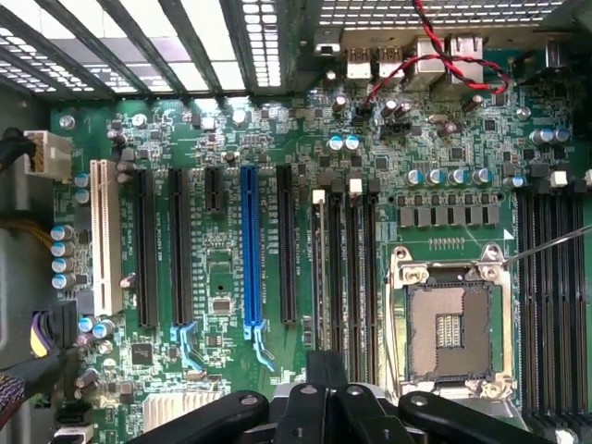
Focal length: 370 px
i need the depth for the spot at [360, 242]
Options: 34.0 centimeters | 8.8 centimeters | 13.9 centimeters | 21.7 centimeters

21.7 centimeters

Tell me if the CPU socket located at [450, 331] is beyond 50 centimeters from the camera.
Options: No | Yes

No

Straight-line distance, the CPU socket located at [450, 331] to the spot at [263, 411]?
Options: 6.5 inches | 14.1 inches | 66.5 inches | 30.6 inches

6.5 inches

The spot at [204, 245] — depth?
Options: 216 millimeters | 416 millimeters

216 millimeters

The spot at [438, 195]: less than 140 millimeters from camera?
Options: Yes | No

No

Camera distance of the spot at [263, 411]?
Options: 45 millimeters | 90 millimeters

90 millimeters

